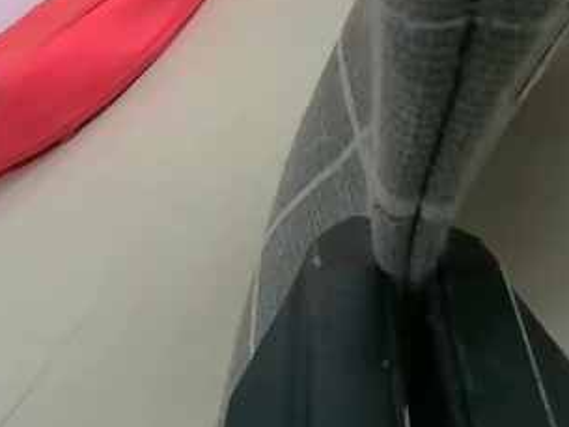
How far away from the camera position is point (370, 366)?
2.46 inches

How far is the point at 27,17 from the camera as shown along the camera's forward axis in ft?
2.014

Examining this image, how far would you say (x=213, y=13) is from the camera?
0.485 metres

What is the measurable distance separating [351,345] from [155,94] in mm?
389

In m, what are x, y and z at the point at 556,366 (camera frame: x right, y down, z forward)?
(0.024, 0.013, 0.063)

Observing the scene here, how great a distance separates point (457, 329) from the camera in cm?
6.5

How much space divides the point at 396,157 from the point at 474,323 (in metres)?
0.017

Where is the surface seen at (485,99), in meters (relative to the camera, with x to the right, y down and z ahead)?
(0.017, -0.010, 0.062)

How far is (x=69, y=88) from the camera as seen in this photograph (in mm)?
458

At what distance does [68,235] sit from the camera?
1.177ft

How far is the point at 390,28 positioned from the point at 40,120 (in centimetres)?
43.1

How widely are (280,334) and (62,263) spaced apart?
0.288 m

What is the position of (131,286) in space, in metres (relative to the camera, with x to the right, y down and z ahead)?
(-0.058, 0.028, 0.284)

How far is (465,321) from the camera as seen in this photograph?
66mm

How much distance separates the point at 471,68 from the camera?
60 mm

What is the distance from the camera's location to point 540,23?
0.059m
